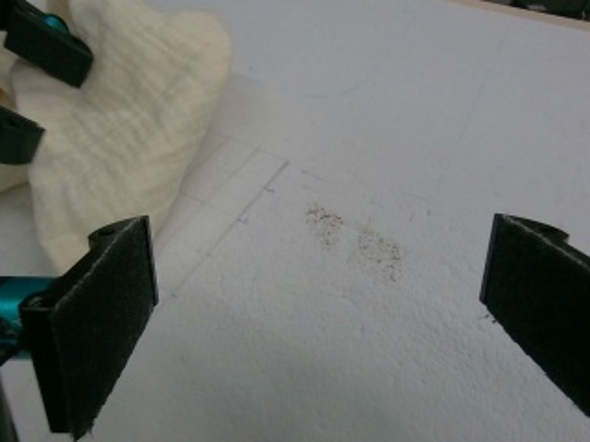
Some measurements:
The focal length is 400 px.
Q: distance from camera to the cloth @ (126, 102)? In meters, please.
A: About 0.191 metres
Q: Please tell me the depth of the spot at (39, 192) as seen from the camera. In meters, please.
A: About 0.165 metres
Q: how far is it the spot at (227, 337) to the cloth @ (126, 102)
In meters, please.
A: About 0.124 metres
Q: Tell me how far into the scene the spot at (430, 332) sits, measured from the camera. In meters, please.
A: About 0.155 metres
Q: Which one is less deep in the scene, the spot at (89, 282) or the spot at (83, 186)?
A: The spot at (89, 282)
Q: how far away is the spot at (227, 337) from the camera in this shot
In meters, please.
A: About 0.151 metres
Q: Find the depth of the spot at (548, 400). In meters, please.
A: About 0.141 metres
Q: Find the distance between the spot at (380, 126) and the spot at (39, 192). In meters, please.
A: About 0.181 metres
